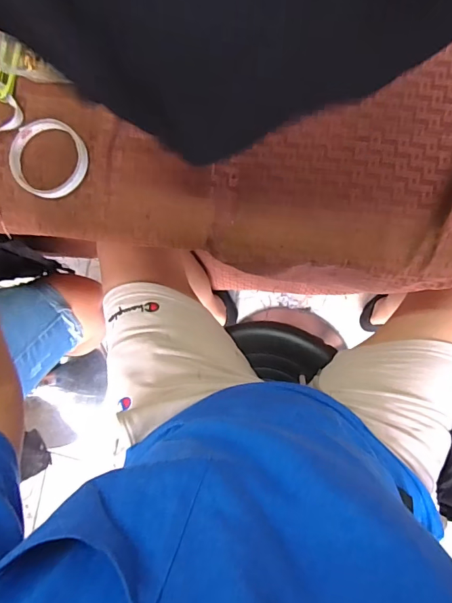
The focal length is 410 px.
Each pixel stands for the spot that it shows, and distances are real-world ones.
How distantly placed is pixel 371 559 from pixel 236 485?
0.338 feet

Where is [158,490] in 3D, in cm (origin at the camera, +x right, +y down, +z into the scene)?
(-4.5, 13.2, 28.9)

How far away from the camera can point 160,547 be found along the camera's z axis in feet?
0.840

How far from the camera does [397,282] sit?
0.469 meters

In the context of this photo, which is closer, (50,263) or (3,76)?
(3,76)

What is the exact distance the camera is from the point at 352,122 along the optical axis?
448 mm

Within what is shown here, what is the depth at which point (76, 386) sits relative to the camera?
1084 millimetres

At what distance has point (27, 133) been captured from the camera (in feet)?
1.616

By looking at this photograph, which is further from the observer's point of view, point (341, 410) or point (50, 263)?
point (50, 263)

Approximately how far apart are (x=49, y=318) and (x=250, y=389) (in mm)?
383

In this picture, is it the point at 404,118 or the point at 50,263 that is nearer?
the point at 404,118

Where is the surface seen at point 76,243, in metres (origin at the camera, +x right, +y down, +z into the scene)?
(-0.227, -0.090, 0.676)

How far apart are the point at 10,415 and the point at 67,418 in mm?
933

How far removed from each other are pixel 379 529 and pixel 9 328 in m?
0.632

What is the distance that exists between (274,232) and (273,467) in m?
0.255

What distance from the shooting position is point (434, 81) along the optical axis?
43.7cm

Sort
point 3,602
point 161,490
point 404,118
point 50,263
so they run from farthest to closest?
point 50,263 → point 404,118 → point 161,490 → point 3,602

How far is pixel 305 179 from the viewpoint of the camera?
0.462m

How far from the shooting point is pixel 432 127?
437mm

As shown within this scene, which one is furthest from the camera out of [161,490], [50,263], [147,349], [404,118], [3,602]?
[50,263]

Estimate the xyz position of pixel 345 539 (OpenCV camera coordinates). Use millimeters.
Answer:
(80, 157, 259)

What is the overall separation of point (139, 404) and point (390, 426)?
0.327 m

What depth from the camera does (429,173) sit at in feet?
1.431
